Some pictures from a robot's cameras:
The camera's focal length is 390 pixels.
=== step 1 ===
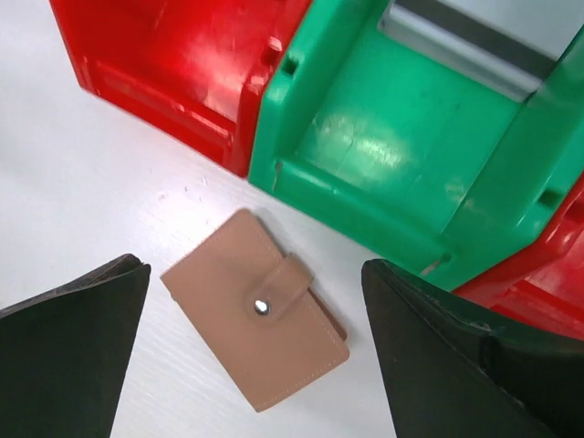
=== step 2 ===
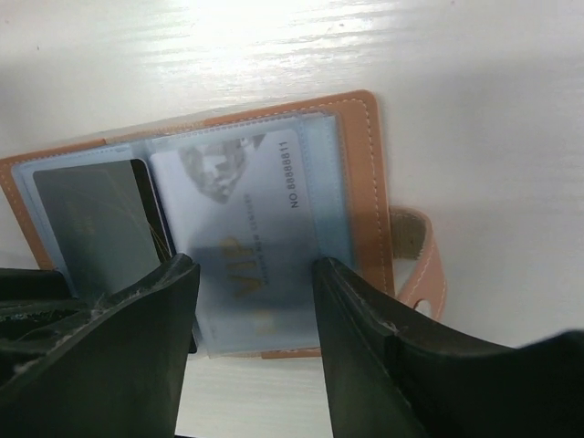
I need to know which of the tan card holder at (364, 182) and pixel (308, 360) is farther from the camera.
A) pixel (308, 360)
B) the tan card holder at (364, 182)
A
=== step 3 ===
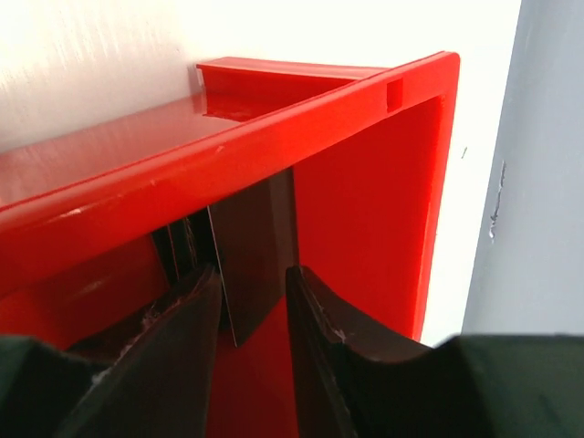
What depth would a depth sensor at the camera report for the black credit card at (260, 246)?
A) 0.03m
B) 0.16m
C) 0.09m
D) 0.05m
B
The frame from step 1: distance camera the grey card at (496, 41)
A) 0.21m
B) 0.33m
A
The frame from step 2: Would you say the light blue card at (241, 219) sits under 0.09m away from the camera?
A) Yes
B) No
B
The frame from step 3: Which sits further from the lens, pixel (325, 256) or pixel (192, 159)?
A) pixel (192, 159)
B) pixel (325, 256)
B
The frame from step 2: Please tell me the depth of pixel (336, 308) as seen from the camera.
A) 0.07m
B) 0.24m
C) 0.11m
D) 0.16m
C
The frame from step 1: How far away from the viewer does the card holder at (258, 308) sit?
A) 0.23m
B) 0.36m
A
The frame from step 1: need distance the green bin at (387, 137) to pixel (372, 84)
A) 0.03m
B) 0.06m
A
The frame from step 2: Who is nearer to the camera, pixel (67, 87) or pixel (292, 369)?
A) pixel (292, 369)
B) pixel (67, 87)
B
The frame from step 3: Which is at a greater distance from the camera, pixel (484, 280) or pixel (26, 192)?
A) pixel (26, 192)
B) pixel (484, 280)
B
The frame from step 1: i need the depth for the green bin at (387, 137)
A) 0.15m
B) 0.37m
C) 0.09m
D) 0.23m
D
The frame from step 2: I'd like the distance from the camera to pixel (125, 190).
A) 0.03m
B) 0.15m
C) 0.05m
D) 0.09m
B
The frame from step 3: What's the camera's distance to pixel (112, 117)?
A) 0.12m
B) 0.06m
A
